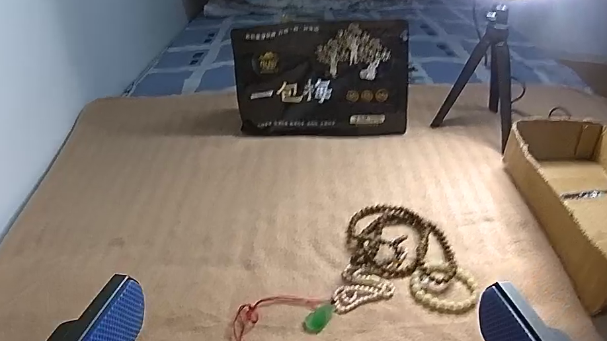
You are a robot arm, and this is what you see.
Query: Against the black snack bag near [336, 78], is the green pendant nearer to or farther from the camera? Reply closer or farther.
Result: closer
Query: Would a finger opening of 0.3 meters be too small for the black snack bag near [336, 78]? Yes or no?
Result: no
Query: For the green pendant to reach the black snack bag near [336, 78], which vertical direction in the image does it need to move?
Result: up
